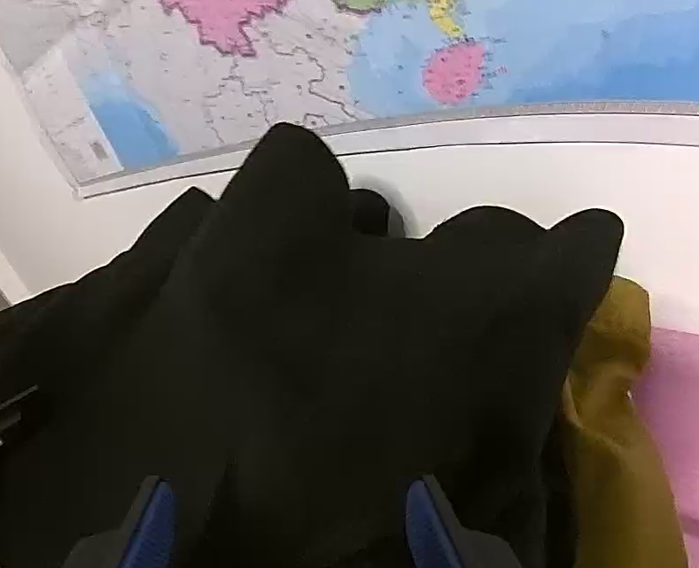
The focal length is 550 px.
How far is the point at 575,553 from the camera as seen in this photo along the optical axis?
131 mm

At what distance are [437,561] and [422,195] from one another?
22.1 centimetres

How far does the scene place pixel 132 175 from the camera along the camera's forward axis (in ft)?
1.484

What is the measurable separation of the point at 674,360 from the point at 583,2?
0.165 meters

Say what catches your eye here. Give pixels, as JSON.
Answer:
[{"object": "black garment", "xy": [336, 403]}]

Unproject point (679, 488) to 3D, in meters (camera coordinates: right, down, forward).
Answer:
(0.153, 0.084, 0.201)

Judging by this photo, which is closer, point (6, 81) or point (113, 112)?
point (113, 112)

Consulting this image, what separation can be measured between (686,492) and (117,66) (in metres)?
0.452

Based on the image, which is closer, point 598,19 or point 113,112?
point 598,19

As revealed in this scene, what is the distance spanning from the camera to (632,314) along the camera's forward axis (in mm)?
227

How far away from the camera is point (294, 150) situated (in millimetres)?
212

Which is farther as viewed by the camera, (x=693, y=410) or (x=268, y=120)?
(x=268, y=120)

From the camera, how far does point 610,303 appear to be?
22.9 centimetres

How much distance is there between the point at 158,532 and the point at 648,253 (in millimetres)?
226

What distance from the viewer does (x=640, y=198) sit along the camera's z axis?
0.210 meters

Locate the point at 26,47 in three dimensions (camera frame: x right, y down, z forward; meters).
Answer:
(-0.303, -0.247, 0.434)

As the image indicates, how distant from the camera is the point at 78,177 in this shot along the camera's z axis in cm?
52.4

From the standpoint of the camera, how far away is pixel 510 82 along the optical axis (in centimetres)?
21.7
